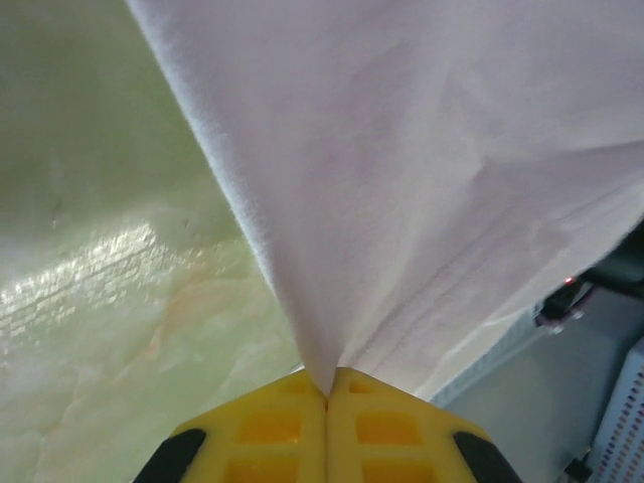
**Is the white cloth seen at (403, 181) less than 10 centimetres away from where the picture was taken?**
no

**Is the surface at (424, 149) less than 42 centimetres away from where the picture was taken?**
yes

**Is the surface at (417, 220) less than 37 centimetres away from where the picture was taken?**
yes

**Is the surface at (268, 183) less than 20 centimetres away from where the picture was taken?**
yes

**Is the surface at (297, 141) less than 7.2 centimetres away from where the picture was taken?**
no

